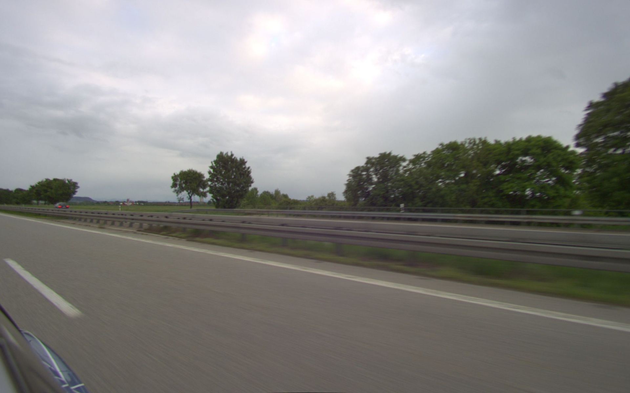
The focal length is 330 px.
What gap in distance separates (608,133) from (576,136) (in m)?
2.35

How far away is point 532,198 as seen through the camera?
34449 mm

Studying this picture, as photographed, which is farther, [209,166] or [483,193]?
[209,166]

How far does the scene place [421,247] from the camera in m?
6.64

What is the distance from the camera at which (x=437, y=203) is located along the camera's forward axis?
31816 mm

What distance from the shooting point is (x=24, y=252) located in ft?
32.2

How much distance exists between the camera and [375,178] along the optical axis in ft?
118

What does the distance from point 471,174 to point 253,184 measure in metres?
31.6

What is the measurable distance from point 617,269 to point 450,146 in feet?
114

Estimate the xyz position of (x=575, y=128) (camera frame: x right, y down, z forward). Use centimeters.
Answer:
(1860, -454, 2292)

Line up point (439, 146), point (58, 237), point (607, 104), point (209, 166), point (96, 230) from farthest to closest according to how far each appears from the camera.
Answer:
point (209, 166) → point (439, 146) → point (607, 104) → point (96, 230) → point (58, 237)

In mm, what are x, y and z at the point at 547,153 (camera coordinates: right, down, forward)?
(24891, -4312, 34272)

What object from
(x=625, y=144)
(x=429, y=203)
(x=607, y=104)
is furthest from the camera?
(x=429, y=203)

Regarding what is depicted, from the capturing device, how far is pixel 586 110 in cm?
2265

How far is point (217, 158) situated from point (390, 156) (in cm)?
2869

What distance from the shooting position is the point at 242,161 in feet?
167

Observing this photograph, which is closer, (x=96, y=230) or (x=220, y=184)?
(x=96, y=230)

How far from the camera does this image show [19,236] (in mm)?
14086

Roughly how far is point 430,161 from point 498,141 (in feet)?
30.3

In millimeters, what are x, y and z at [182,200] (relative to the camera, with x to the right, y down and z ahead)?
(-22467, 885, 57858)

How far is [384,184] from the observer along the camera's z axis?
33.7 m

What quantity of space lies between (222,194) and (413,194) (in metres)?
28.5

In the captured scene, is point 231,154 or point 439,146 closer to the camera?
point 439,146
